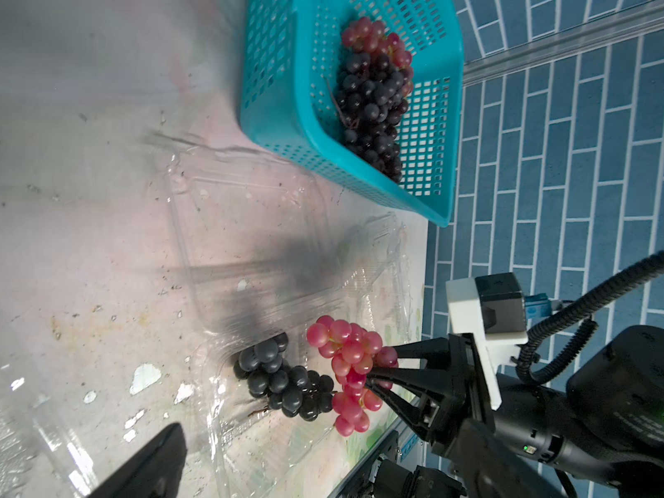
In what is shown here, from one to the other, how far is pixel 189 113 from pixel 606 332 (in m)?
0.771

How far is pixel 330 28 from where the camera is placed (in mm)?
349

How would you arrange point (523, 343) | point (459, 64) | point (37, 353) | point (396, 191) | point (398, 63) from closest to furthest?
1. point (37, 353)
2. point (523, 343)
3. point (396, 191)
4. point (398, 63)
5. point (459, 64)

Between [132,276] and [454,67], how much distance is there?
493 millimetres

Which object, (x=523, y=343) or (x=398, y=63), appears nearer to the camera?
(x=523, y=343)

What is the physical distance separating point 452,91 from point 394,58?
0.376 ft

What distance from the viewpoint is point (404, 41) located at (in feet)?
1.379

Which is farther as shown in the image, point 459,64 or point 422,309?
point 422,309

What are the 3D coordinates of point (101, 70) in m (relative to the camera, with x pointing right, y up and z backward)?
(-0.141, 0.102, -0.172)

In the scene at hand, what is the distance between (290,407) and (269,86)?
0.243 meters

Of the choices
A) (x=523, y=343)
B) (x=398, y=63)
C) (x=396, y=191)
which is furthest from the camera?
(x=398, y=63)

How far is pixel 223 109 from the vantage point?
0.238 meters

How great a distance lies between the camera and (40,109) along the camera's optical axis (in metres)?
0.151

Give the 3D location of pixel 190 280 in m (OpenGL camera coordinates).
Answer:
(-0.114, -0.024, -0.218)

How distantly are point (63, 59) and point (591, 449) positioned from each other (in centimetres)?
39.3

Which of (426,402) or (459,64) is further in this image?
(459,64)

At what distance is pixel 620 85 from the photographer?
1.849 ft

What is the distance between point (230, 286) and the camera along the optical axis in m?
0.247

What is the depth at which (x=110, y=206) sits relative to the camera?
176mm

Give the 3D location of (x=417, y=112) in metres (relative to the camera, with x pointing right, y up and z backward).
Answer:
(0.135, 0.202, -0.463)

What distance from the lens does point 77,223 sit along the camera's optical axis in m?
0.162

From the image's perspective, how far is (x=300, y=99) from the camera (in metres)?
0.163

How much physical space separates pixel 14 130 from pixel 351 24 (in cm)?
35.4
